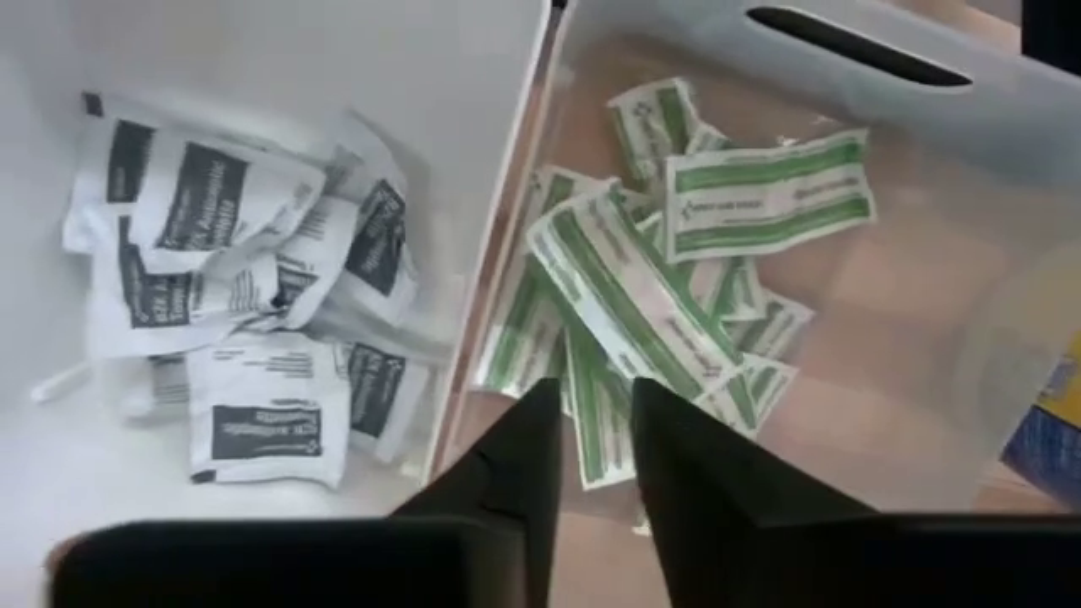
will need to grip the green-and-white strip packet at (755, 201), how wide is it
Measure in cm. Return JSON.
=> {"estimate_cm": 3.4}
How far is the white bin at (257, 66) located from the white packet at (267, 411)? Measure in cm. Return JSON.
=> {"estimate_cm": 11.0}
